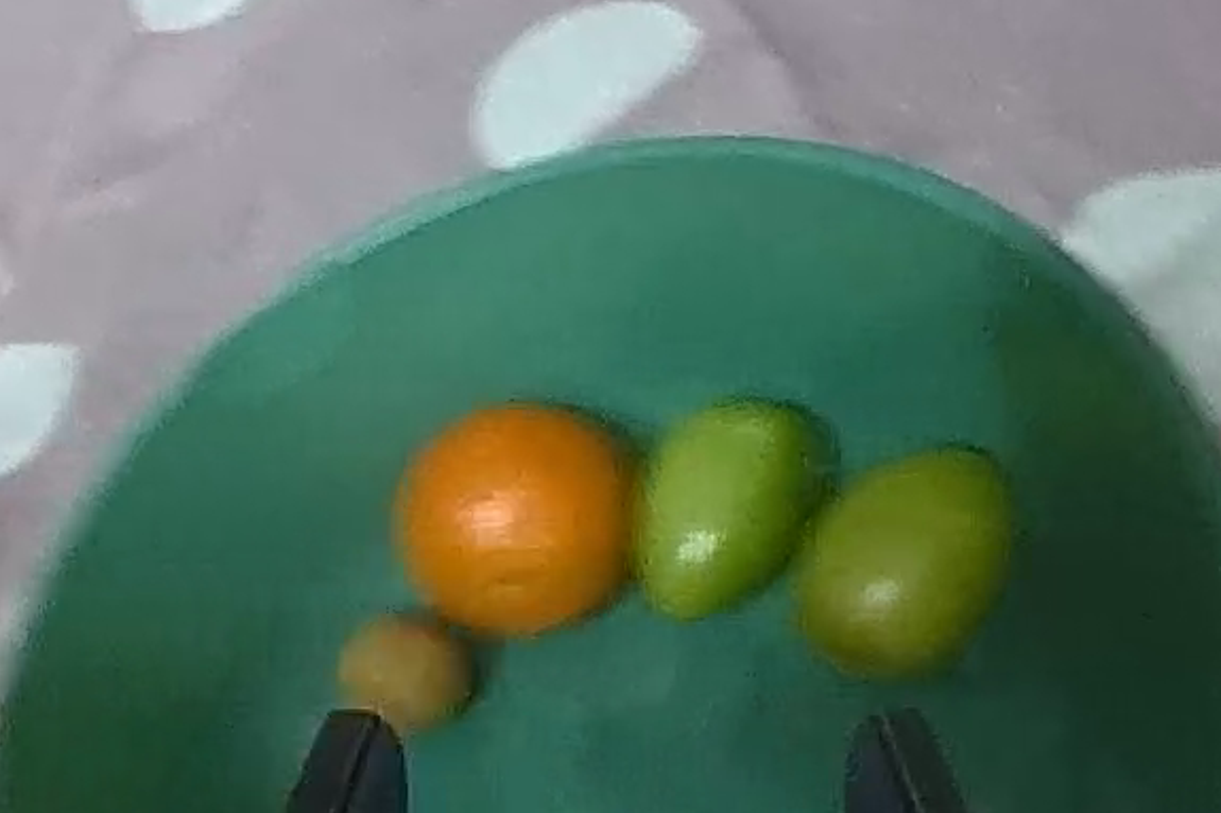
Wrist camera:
Determine whether the green oval fruit near (907, 563) is narrower than 10 centimeters. (yes/no) -> yes
Along the viewing direction, how far away is the green oval fruit near (907, 563)? -> ~21.8 centimeters
How far off is the green bowl from whoever took this picture? -> ~24.5 centimeters
